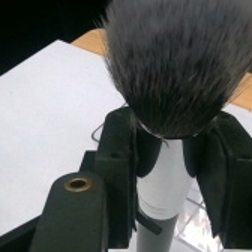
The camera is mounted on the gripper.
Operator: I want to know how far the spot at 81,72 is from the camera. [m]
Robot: approx. 0.549 metres
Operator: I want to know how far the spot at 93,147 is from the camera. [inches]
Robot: approx. 16.7 inches
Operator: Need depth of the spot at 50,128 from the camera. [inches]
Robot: approx. 18.3 inches
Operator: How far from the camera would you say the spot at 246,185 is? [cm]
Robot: approx. 7.4 centimetres
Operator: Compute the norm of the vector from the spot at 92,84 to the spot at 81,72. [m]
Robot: approx. 0.041 metres
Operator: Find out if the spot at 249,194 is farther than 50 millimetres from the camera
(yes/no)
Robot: yes
